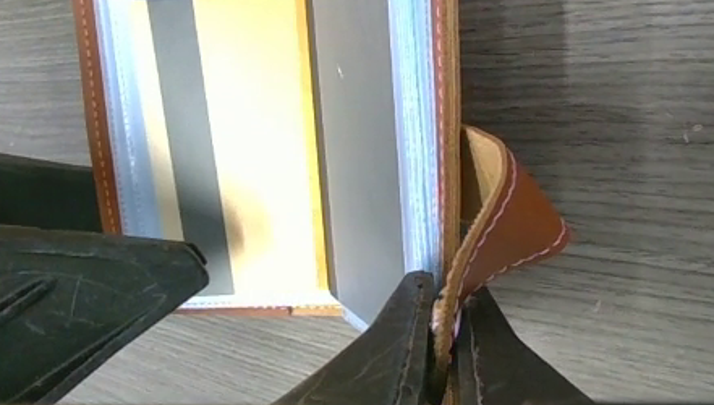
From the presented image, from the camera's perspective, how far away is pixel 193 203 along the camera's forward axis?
0.684ft

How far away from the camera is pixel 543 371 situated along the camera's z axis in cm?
9.0

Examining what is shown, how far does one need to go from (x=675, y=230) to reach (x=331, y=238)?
0.092 meters

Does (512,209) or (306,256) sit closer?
(512,209)

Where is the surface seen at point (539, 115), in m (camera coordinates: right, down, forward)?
(0.045, -0.021, 0.166)

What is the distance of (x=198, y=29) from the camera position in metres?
0.198

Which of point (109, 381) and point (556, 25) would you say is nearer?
point (556, 25)

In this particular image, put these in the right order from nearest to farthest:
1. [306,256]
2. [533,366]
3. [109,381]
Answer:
[533,366] < [306,256] < [109,381]

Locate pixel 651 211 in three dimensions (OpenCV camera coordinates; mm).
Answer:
(67, 2, 151)

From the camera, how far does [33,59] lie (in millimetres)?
318

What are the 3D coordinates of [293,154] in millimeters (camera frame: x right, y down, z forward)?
(-17, -13, 199)

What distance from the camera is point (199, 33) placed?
198 mm

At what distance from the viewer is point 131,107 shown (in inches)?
8.14

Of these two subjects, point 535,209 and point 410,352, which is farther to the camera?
point 535,209

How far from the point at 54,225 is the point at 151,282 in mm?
80

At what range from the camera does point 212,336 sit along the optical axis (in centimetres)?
27.0

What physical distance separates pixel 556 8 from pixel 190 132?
0.106 m

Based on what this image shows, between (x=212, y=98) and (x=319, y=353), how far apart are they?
89 millimetres

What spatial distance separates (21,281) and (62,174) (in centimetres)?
7.6

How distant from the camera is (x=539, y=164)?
16.8cm

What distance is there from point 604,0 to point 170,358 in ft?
0.720

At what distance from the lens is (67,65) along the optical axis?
0.301 m

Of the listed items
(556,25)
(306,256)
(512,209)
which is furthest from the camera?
(306,256)
